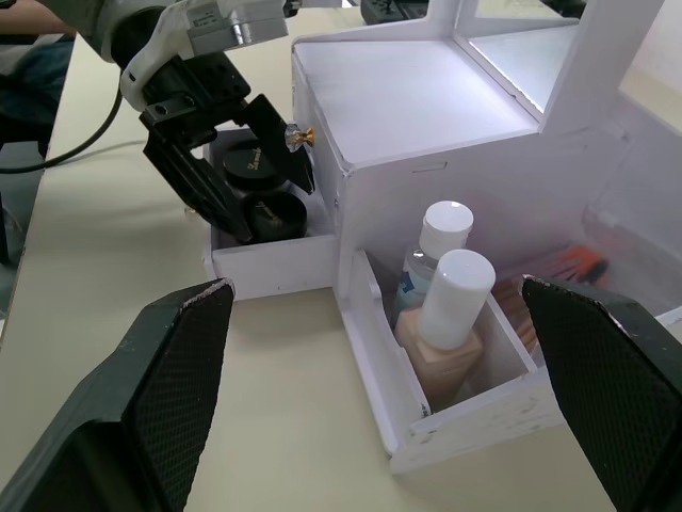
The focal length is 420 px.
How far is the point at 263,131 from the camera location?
0.287m

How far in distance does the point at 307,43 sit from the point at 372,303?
0.208m

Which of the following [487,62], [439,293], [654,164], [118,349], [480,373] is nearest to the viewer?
[118,349]

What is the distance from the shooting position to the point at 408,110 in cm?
25.7

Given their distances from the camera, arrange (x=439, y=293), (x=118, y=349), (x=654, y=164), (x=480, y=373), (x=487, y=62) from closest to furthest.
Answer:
(x=118, y=349) < (x=439, y=293) < (x=480, y=373) < (x=654, y=164) < (x=487, y=62)

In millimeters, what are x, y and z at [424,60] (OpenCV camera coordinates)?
(60, -138, 310)

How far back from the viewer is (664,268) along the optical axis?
0.255 m

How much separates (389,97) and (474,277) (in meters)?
0.144

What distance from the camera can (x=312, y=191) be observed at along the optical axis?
30.9cm

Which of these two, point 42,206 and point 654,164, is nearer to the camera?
point 654,164

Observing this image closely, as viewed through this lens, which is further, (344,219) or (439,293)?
(344,219)

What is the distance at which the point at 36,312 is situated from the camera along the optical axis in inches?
11.40

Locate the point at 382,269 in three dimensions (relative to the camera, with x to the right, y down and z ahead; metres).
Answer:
(0.025, 0.013, 0.273)

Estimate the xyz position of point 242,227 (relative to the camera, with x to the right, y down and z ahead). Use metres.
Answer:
(-0.061, -0.013, 0.259)

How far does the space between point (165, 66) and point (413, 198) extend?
0.155 meters

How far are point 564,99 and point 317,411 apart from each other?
0.221 m

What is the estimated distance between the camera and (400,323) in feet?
0.710

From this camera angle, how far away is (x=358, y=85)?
0.277 meters

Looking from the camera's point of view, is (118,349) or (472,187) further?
(472,187)

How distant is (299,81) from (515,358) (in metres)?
0.231

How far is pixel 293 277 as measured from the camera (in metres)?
0.289

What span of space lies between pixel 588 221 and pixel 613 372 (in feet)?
0.889

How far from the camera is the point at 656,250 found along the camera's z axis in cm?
25.9
